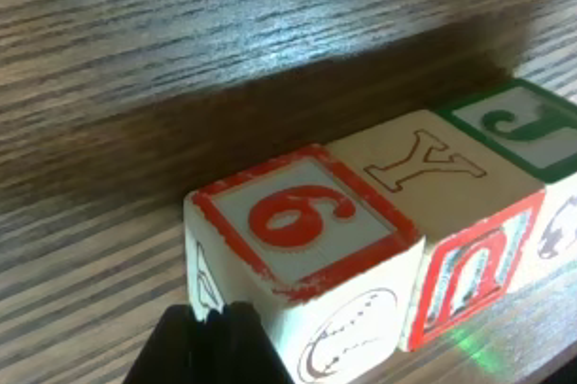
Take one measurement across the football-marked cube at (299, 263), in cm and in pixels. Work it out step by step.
Actual size: about 4.2 cm
Edge pixels: (203, 187), (396, 339)
Size in pixels = sqrt((396 - 203)^2 + (339 - 187)^2) = 246 px
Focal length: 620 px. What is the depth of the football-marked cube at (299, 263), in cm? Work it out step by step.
Distance = focal length * actual size / size in pixels = 620 * 4.2 / 246 = 10.6 cm
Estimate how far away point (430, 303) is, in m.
0.108
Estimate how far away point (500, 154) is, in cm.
11.7
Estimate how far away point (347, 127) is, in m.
0.120
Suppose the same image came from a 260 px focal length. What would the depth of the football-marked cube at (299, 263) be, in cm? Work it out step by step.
Distance = focal length * actual size / size in pixels = 260 * 4.2 / 246 = 4.4 cm
